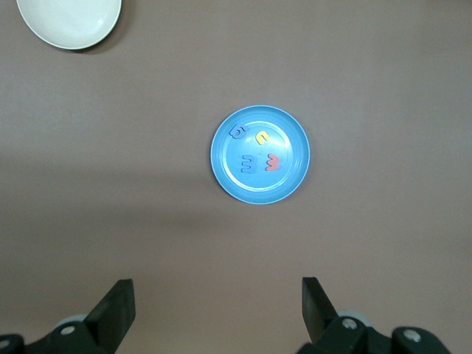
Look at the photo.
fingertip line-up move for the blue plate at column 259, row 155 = 0.060 metres right, 0.057 metres up.
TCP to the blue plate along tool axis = 0.431 metres.
